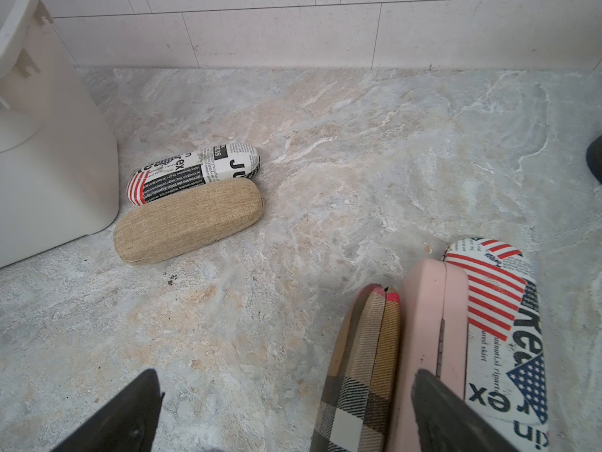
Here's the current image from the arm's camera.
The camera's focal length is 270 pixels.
What's the vertical misalignment between the gripper heading and the newspaper case @ x=193, y=172, seen in the wrist cam in millimetres?
=> Up 6 millimeters.
How far forward until the jaws are level with the newspaper case @ x=193, y=172?
a. 157 millimeters
b. 102 millimeters
c. 240 millimeters
d. 67 millimeters
=> c.
how far from the tan case @ x=189, y=220 are the gripper tips right now
a. 212 millimeters
b. 631 millimeters
c. 305 millimeters
d. 439 millimeters
=> a.
How far must you still advance to be level with the plaid case @ x=362, y=368?
a. 99 millimeters
b. 50 millimeters
=> b.
Side offset from my fingertips to the plaid case @ x=362, y=368?
a. left 49 millimeters
b. right 49 millimeters
=> b.
Which way is the newspaper case @ x=193, y=172 from the fingertips, left or right, and how far?
a. left 105 millimeters
b. right 105 millimeters
=> a.
